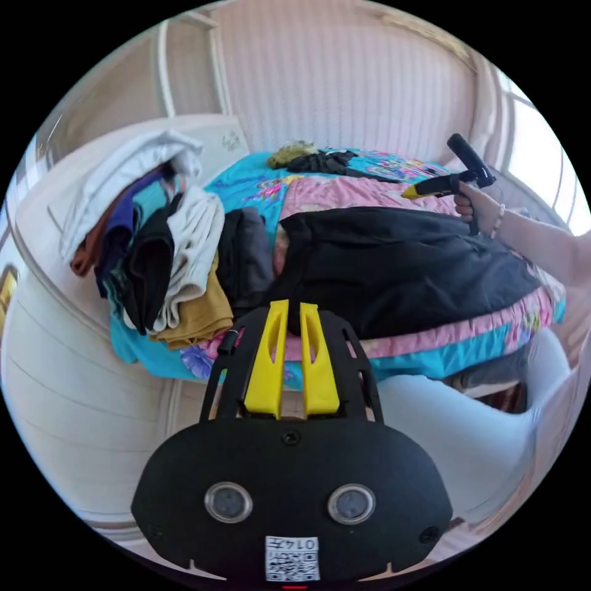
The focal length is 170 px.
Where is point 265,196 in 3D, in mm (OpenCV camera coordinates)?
(-159, -503, 739)

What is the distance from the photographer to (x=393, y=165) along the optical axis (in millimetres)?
1083

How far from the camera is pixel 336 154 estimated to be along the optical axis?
109.3 cm

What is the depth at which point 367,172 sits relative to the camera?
933 millimetres

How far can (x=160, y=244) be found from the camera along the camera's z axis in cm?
19.5

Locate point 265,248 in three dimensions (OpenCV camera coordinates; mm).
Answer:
(-80, -126, 397)

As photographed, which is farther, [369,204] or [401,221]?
[369,204]

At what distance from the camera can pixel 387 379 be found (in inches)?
12.74

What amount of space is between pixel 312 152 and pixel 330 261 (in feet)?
4.308

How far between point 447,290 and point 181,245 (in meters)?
0.591

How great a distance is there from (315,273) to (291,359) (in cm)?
18.5

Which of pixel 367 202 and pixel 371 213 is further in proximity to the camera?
pixel 367 202

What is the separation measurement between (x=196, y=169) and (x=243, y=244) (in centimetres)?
20.8

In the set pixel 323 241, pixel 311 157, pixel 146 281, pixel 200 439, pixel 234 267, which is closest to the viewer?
pixel 200 439

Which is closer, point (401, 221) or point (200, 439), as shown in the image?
point (200, 439)

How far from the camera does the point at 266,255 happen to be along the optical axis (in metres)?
0.383

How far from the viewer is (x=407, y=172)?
38.78 inches

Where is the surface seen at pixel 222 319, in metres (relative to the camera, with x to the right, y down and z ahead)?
(-0.139, 0.033, 0.298)

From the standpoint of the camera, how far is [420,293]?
334 mm

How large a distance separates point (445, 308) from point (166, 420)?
1417 millimetres

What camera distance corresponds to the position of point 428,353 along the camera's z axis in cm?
31.9

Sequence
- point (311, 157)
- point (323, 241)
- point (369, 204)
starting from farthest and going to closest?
point (311, 157), point (369, 204), point (323, 241)

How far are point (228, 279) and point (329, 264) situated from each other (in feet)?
0.714
